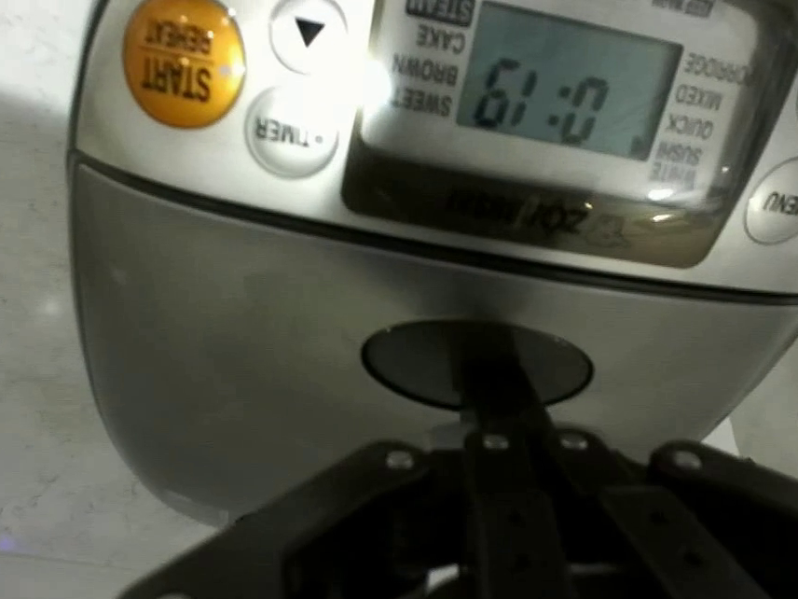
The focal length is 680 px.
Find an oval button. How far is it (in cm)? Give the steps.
Position in the image: (182, 43)
Edge pixels: (123, 63), (244, 63)
Size in pixels = 244 - 123 = 121 px
Actual size: about 2.4 cm
Depth = focal length * actual size / size in pixels = 680 * 2.4 / 121 = 13.5 cm
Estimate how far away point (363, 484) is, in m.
0.11
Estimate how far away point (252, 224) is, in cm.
14.2
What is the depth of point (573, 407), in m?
0.18
